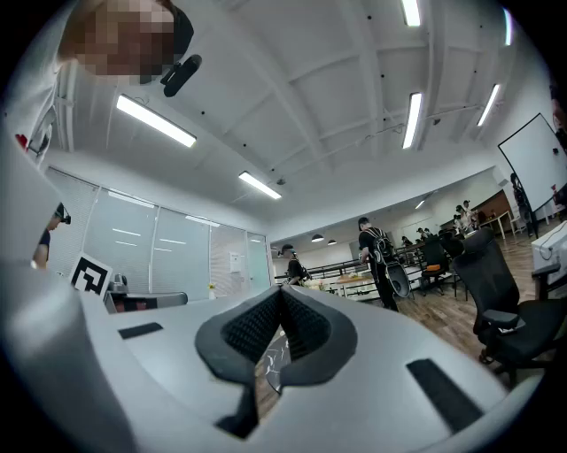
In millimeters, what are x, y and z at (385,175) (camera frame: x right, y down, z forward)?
(2762, -1232, 2943)

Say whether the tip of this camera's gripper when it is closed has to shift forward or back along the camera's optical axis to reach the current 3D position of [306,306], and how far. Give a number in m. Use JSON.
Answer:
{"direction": "back", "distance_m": 0.034}

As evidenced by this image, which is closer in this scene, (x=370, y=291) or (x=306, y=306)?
(x=306, y=306)

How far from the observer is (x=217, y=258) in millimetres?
2678

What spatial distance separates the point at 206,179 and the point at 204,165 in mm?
445

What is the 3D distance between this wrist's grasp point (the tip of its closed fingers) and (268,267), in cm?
416.3

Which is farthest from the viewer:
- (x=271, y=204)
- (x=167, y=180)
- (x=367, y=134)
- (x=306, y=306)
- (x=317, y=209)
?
(x=271, y=204)

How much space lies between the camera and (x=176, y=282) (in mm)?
1794

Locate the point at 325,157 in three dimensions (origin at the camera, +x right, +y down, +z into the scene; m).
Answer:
(1.127, -1.668, 3.206)

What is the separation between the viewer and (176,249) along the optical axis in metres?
2.002

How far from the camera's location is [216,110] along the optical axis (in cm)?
180.9

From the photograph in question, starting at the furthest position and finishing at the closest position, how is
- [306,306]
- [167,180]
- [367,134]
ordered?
[367,134], [167,180], [306,306]

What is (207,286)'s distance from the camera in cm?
224.7

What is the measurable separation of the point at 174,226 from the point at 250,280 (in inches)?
85.95

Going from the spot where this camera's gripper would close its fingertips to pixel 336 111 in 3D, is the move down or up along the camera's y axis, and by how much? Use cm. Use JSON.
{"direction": "up", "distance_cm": 229.7}

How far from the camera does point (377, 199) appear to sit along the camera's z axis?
298.7cm

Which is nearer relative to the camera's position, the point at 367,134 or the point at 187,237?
the point at 187,237

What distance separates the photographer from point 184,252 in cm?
211.7

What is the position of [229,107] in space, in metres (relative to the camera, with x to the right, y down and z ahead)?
(-0.923, -2.011, 1.832)

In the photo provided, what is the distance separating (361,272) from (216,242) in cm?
308.4

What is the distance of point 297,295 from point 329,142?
3616 mm

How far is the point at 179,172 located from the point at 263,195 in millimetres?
2337

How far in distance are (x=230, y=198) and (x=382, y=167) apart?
4325 mm

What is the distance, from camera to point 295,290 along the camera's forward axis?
9.6cm

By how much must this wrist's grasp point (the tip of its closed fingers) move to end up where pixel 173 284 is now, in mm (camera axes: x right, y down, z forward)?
(-1803, 992, 1621)

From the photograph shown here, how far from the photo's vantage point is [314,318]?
0.065 m
